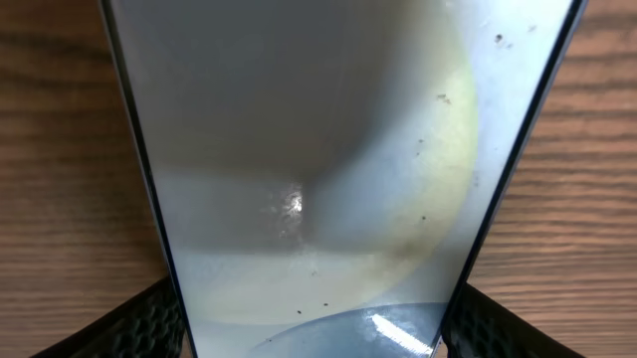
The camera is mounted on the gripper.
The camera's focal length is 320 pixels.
(1) Say the move that gets the fingers lined up with the phone. Use cm. A rough figure will do. Count right and down as positive.
Solution: 0, -6
